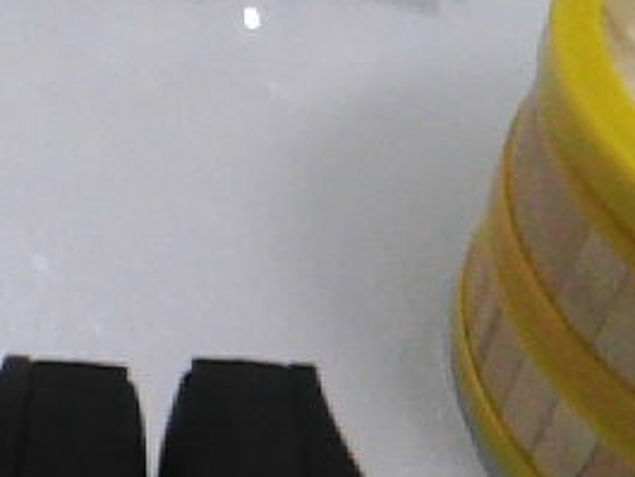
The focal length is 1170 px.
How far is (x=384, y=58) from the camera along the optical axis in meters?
0.584

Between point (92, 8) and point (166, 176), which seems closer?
point (166, 176)

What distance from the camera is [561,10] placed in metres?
0.382

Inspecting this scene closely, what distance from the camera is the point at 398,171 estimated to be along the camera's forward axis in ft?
1.738

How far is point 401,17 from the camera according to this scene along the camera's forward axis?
23.97 inches

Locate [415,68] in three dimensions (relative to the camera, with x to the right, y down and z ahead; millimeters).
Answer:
(47, -83, 582)

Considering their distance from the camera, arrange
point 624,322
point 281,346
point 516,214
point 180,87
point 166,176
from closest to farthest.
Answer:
1. point 624,322
2. point 516,214
3. point 281,346
4. point 166,176
5. point 180,87

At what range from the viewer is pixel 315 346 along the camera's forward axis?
1.494 ft

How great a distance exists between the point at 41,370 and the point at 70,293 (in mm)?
349

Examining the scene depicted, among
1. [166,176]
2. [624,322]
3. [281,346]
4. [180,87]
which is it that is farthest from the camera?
[180,87]

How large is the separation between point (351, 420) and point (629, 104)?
0.155m

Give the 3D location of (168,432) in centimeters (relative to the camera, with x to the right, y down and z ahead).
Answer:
(-1.4, 1.8, 10.9)

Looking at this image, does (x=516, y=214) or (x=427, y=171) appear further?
(x=427, y=171)

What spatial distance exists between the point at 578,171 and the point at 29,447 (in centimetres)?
28.0

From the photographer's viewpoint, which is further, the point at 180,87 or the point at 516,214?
the point at 180,87

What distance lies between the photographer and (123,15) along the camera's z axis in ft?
1.887

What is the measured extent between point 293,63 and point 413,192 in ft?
0.317

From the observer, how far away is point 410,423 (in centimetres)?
43.9

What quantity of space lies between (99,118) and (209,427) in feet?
1.424

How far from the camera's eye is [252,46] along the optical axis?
57.4 centimetres

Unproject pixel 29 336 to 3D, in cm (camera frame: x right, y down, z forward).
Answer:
(-10.8, 3.7, 43.4)

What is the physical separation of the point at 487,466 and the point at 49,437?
349 millimetres

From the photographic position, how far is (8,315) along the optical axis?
439 millimetres
